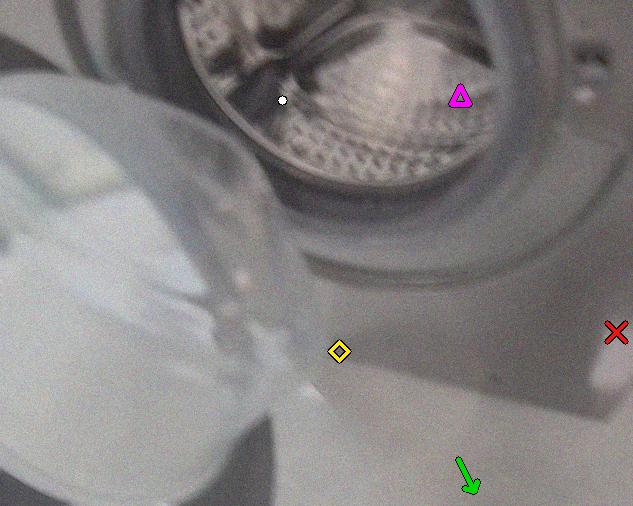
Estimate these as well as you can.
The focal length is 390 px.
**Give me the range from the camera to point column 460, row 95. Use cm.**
53.7cm

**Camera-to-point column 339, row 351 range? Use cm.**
64.3cm

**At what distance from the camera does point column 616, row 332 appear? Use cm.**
31.1cm

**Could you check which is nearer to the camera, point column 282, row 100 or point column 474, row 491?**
point column 474, row 491

